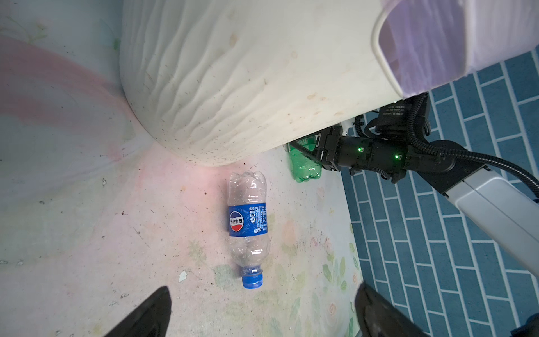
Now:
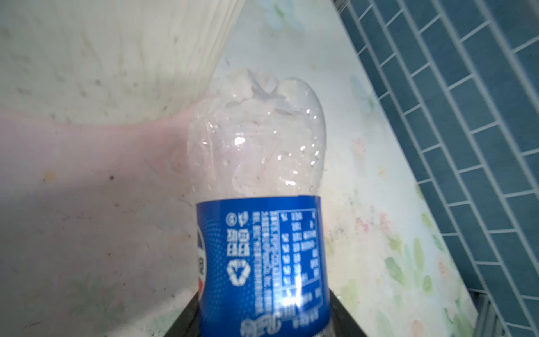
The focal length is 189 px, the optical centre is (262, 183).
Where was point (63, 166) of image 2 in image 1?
[188, 184]
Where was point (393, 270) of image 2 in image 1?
[326, 272]
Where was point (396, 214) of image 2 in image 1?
[334, 239]
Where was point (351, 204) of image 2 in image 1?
[310, 228]
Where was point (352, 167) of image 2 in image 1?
[314, 205]
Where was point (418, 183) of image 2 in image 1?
[352, 222]
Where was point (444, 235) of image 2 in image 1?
[360, 259]
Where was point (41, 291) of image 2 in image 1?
[178, 242]
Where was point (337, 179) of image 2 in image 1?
[305, 211]
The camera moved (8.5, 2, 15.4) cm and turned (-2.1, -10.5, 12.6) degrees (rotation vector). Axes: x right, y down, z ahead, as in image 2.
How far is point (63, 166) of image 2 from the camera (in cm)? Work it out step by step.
Same point in image 1: (188, 184)
Lens distortion: small
With the camera's turn undone = (188, 184) rotated by (2.1, 10.5, -12.6) degrees = (227, 189)
Shift in x = 227 - 63 = 164 px
Pixels from centre = 227 - 262 = -35 px
Depth = (focal length * move right - pixels from centre * move ahead) / shift = (189 * 8.5 - (-35) * 15.4) / 164 = (1606.5 - (-539)) / 164 = 2145.5 / 164 = 13.1 cm
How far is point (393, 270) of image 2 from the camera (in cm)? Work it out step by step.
Same point in image 1: (326, 272)
Lens distortion: small, but non-square pixels can throw off triangulation
Depth ~ 27.9 cm
